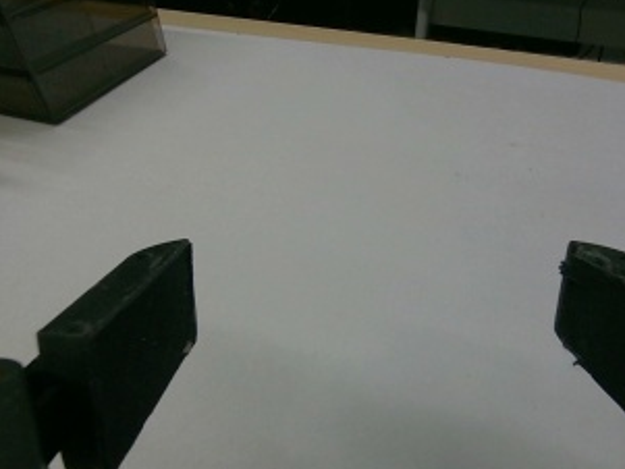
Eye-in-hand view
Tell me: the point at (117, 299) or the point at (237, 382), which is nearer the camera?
The point at (117, 299).
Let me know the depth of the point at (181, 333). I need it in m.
0.091 metres.
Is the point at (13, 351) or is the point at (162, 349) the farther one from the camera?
The point at (13, 351).
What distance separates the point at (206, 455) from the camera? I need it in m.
0.149 metres.
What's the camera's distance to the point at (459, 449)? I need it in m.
0.145 metres.
